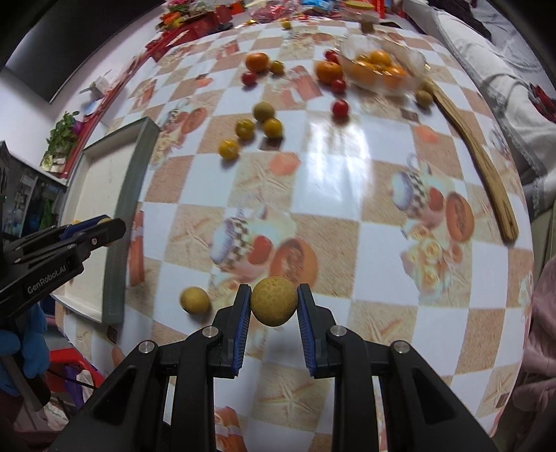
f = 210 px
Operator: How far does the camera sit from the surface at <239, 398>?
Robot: approx. 156 millimetres
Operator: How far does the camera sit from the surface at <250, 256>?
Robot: approx. 189 millimetres
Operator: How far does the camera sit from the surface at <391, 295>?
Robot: approx. 154 millimetres
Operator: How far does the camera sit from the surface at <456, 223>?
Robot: approx. 151 millimetres
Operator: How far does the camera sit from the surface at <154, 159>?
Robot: approx. 258 millimetres
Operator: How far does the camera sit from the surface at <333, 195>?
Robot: approx. 186 millimetres
